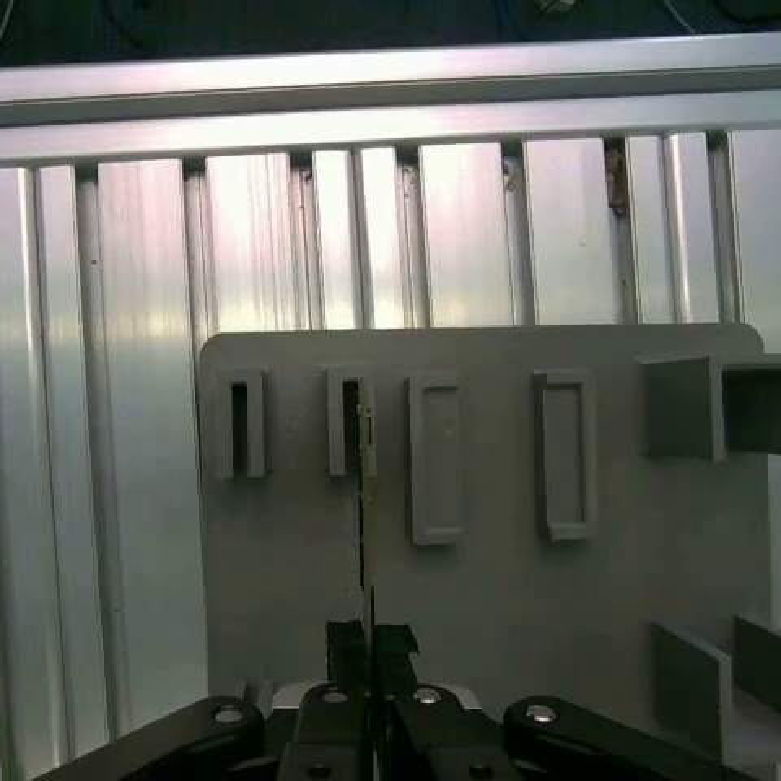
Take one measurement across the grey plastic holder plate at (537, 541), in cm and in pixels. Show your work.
Physical size ≈ 20.5 cm
Edge pixels: (204, 536), (767, 526)
Size in the image = √((767 - 204)² + (536 - 526)²) = 563 px
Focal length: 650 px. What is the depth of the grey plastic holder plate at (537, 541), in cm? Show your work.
Depth = focal length × physical size / size in the image = 650 × 20.5 / 563 = 23.7 cm
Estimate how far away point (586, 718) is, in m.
0.104
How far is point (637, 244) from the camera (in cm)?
24.2
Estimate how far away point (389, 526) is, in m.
0.229
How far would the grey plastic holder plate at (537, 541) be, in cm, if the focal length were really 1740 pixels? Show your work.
Depth = focal length × physical size / size in the image = 1740 × 20.5 / 563 = 63.4 cm
